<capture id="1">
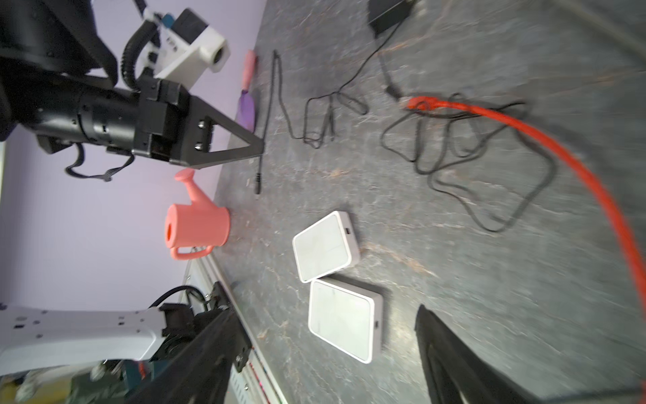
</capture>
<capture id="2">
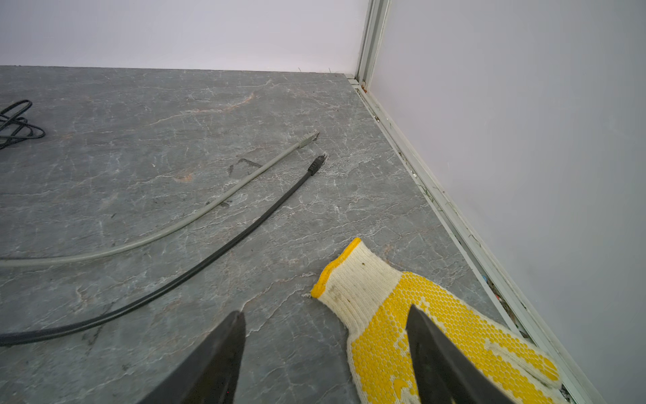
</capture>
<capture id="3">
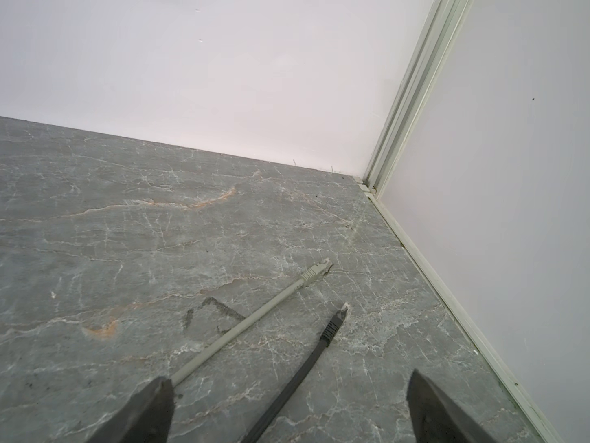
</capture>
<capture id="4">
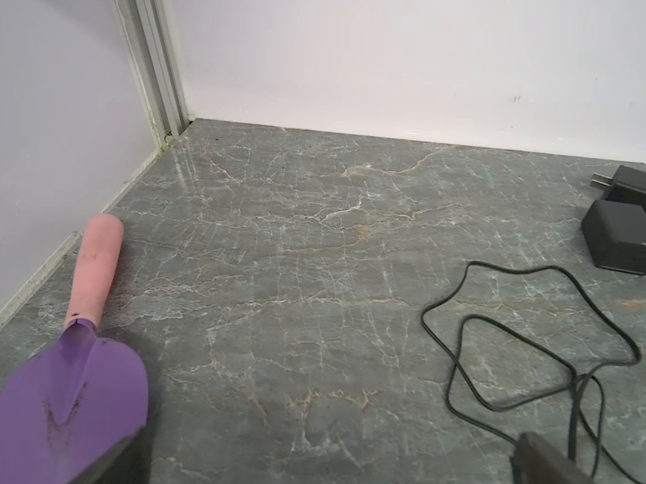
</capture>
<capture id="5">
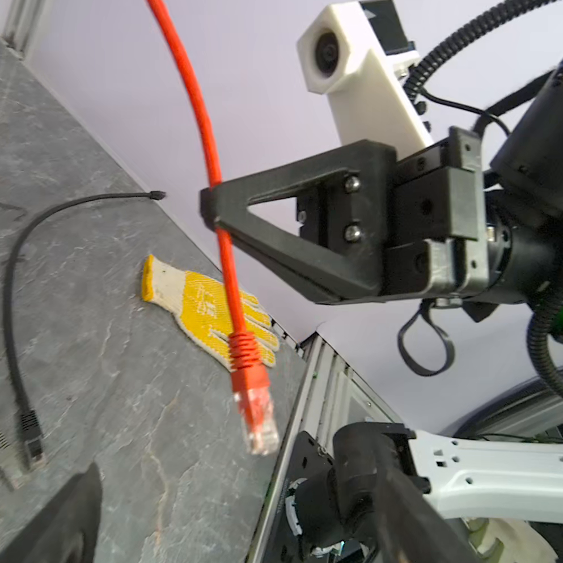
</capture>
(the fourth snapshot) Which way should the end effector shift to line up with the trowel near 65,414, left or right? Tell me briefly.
The answer is left.

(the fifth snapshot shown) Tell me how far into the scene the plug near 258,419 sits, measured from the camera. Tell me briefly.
Looks like 5.7 inches.

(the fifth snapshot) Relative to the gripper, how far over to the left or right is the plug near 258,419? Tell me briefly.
My estimate is 0.5 inches to the right.

